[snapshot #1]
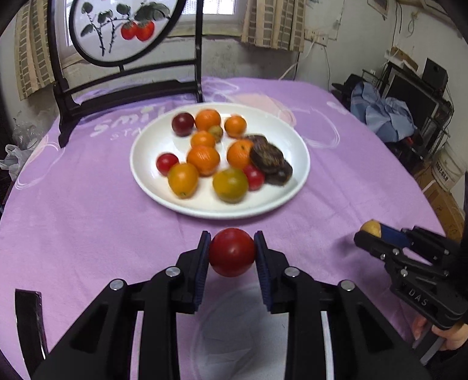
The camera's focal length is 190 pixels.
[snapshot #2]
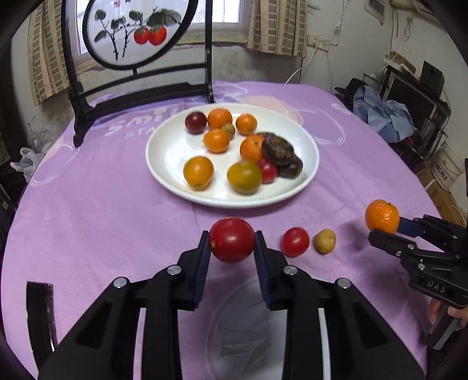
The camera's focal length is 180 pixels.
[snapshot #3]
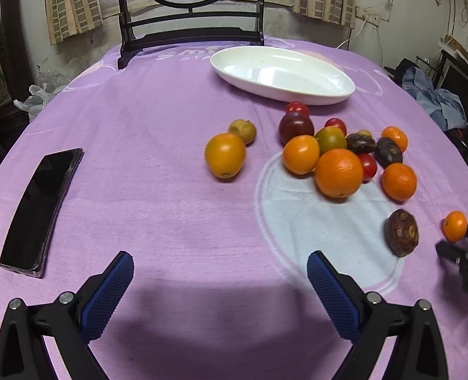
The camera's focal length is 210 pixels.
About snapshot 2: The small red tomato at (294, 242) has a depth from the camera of sixteen centimetres.
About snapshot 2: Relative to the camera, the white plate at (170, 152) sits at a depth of twenty-six centimetres.
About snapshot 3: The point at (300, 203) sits eighteen centimetres from the camera.
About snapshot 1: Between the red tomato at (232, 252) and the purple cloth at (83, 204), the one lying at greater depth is the purple cloth.
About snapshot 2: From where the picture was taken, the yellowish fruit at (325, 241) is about sixteen centimetres away.
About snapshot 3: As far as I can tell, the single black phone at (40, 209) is fifteen centimetres from the camera.
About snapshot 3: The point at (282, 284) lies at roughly thirteen centimetres from the camera.
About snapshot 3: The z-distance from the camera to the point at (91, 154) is twenty centimetres.
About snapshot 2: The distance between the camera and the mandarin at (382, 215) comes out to thirteen centimetres.
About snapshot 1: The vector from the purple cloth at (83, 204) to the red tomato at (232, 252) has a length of twenty-three centimetres.
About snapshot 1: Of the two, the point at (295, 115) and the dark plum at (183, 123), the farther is the point at (295, 115).
